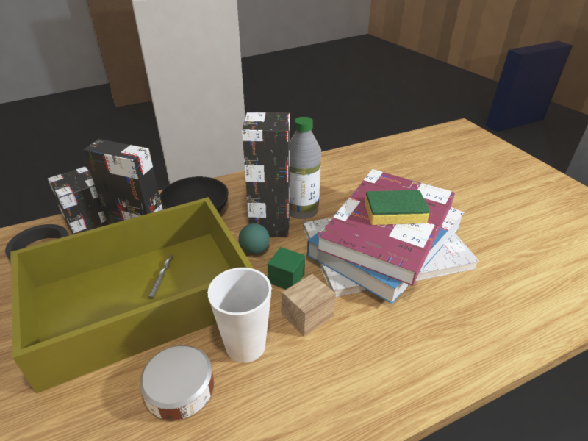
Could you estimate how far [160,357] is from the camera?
1.761 feet

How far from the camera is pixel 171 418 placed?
50.3 centimetres

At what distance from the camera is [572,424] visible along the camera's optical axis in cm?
128.1

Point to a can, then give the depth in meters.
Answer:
(177,382), 0.510 meters

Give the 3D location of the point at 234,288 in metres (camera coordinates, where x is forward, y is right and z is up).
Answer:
(0.564, -0.078, -0.089)

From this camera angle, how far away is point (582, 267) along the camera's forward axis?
2.349 ft

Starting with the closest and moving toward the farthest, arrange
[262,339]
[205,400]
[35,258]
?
[205,400] < [262,339] < [35,258]

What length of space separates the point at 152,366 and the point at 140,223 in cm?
25.2

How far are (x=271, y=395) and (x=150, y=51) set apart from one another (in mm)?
1679

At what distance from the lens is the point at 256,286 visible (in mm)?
559

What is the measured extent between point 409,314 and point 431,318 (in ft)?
0.100

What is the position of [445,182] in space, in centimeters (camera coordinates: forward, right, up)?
(91.4, 31.9, 8.0)

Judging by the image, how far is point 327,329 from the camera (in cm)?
61.4

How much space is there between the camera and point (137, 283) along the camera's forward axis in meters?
0.678

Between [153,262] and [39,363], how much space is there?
237 mm

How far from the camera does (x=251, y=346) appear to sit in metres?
0.547

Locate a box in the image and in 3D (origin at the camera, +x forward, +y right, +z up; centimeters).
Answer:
(78, 200), at (72.4, -36.2, 3.4)

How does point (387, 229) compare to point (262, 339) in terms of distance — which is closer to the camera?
point (262, 339)

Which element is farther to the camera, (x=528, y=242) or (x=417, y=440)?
(x=528, y=242)
